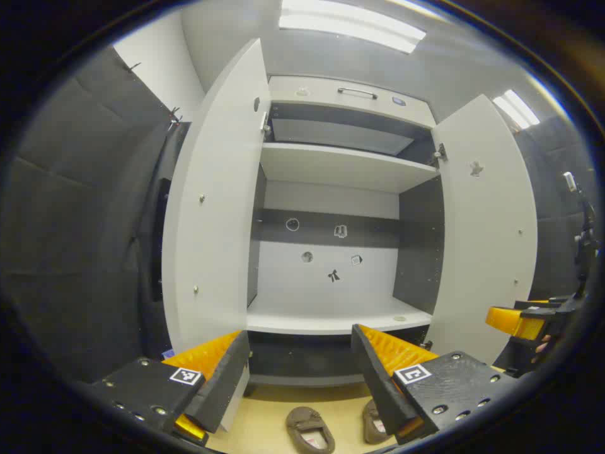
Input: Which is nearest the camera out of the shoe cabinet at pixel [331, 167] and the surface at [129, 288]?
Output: Comparing the shoe cabinet at pixel [331, 167] with the surface at [129, 288], the nearer to the camera is the shoe cabinet at pixel [331, 167].
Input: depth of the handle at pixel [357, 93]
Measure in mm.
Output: The camera is separated from the handle at pixel [357, 93] by 459 mm.
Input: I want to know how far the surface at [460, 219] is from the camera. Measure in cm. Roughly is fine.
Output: Looking through the camera, the surface at [460, 219] is about 36 cm away.
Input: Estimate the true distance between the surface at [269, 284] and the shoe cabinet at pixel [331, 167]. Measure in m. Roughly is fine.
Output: distance from the surface at [269, 284] to the shoe cabinet at pixel [331, 167] is roughly 0.46 m
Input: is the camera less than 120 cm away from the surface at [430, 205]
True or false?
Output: True
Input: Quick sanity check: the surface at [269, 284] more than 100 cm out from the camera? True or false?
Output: False
